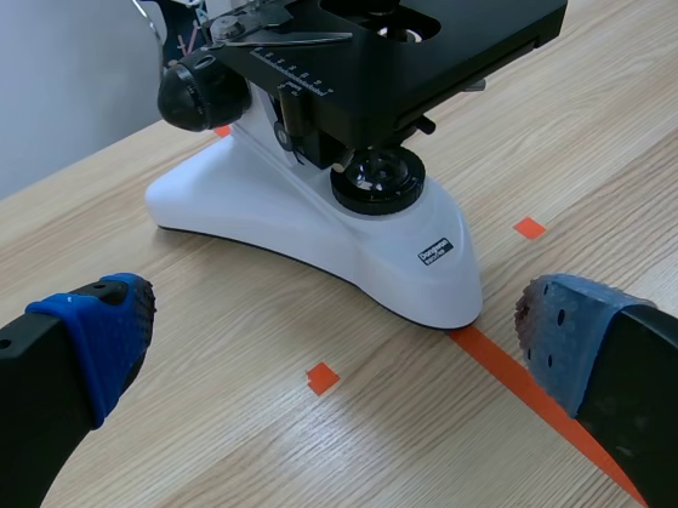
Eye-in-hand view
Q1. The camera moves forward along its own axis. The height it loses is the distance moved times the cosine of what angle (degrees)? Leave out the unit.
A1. 42

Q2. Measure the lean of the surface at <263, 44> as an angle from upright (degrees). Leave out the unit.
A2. 83

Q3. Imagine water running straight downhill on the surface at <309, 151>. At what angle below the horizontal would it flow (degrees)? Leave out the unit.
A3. 87

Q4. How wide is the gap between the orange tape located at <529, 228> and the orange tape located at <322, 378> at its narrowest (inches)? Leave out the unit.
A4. 7.8

